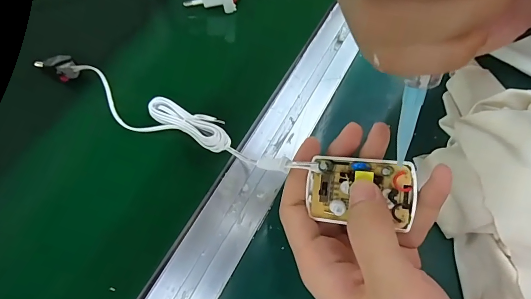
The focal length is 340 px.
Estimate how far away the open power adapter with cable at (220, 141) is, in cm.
24.5
